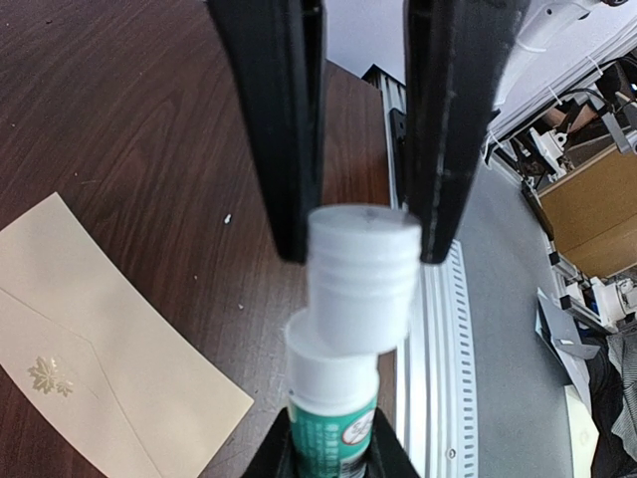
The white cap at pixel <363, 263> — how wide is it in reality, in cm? ~1.7 cm
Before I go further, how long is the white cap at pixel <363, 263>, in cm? ~2.4 cm
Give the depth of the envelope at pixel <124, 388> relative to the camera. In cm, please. ~17.6 cm
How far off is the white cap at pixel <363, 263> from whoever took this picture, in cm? ~4.7 cm
